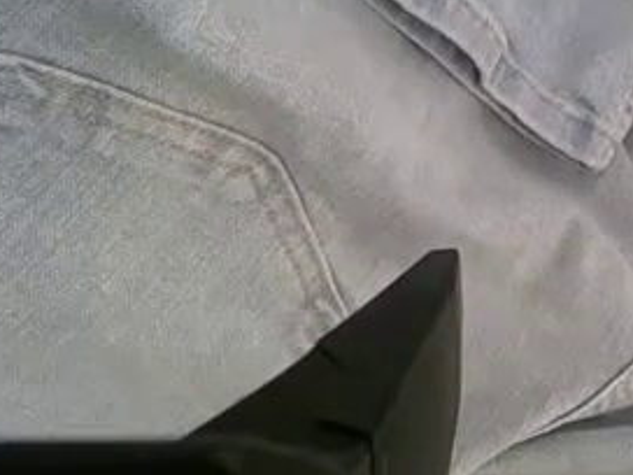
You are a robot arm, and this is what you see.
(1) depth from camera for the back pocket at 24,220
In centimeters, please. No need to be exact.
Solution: 22 cm.
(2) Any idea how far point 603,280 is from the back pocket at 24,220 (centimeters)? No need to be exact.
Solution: 19 cm.
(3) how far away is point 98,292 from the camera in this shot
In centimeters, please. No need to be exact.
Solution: 24 cm.
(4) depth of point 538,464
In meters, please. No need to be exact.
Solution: 0.26 m.
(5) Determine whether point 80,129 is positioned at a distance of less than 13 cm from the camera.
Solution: No.
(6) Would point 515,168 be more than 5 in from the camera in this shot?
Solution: Yes.
